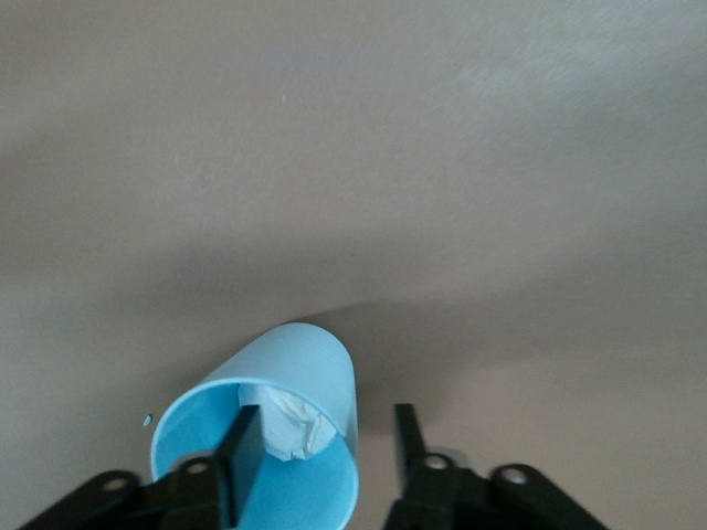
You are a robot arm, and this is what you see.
**Question:** Along the approach direction, how far must the gripper still advance to reach the sky-blue cup (centimetres)?
**Answer:** 1 cm forward.

**Question:** Tell me whether the hand should shift up or down, as the wrist camera sees it, to point at the sky-blue cup.
**Answer:** Should be up.

